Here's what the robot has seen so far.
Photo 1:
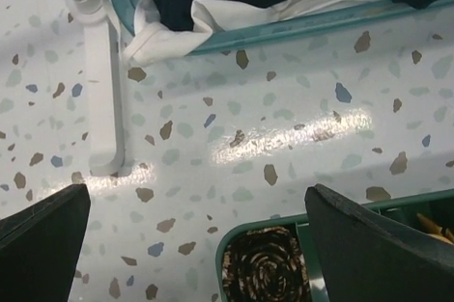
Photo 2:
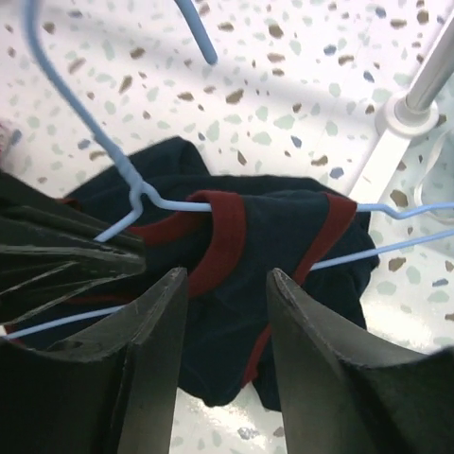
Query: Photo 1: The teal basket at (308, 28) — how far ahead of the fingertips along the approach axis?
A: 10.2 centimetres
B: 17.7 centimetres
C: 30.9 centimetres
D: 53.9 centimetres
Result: B
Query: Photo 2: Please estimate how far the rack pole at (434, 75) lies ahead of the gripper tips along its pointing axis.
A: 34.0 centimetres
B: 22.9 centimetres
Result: B
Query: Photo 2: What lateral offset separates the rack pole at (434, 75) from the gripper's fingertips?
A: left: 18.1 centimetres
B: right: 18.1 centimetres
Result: B
